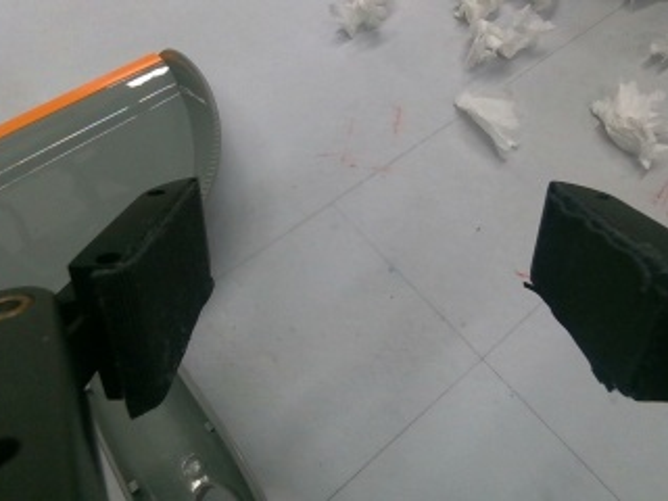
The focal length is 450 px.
Tell me if the dustpan at (x=38, y=165) is beyond 50 cm from the camera. Answer yes or no.
Answer:
No
Tell me if the spot at pixel (x=280, y=483) is beyond 30 cm from the camera. Answer yes or no.
Answer:
No
Tell me if the spot at pixel (x=510, y=78) is beyond 40 cm from the camera. Answer yes or no.
Answer:
No
Tell me if the spot at pixel (x=660, y=426) is beyond 10 cm from the camera. Answer yes or no.
Answer:
Yes
